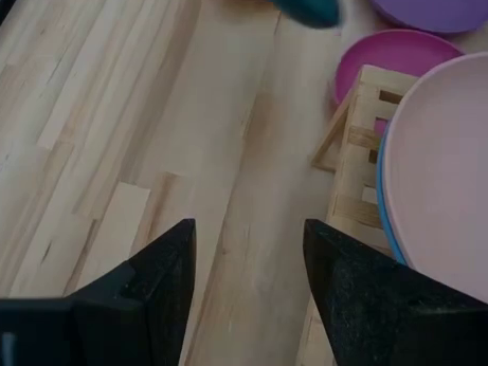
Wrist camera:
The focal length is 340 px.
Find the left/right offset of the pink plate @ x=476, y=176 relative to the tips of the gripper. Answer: Right by 144 mm.
